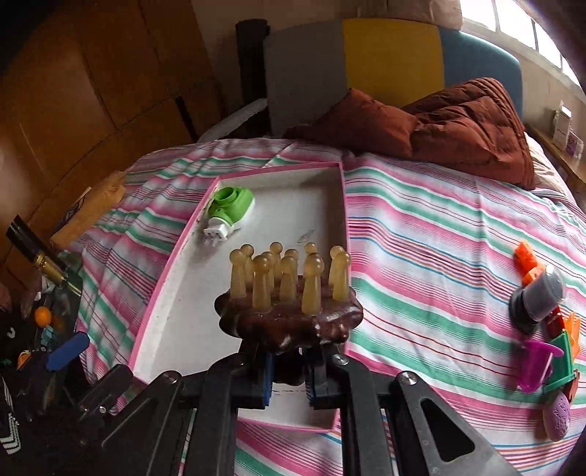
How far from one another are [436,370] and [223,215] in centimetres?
26.8

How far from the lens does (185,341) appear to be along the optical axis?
7.70 inches

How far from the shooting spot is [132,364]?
158 millimetres

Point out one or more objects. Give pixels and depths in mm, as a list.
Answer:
- white tray [176, 293]: 235 mm

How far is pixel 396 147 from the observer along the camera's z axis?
301mm

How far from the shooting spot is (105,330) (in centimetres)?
22.0

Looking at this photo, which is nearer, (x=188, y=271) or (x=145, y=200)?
(x=188, y=271)

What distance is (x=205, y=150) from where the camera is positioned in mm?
493

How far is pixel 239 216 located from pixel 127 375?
20.6 cm

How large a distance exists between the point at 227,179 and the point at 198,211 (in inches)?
3.04

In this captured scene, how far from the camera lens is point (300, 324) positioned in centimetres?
7.9

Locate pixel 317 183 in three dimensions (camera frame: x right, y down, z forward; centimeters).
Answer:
(4.1, -10.1, 30.1)

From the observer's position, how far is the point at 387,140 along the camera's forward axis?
0.301 m

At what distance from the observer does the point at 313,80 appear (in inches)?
27.81

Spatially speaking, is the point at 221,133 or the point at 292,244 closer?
the point at 292,244

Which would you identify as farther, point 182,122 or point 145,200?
point 182,122

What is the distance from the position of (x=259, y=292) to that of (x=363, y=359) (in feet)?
0.385

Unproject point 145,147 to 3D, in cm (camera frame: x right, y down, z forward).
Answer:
(-69.9, -53.2, 85.3)
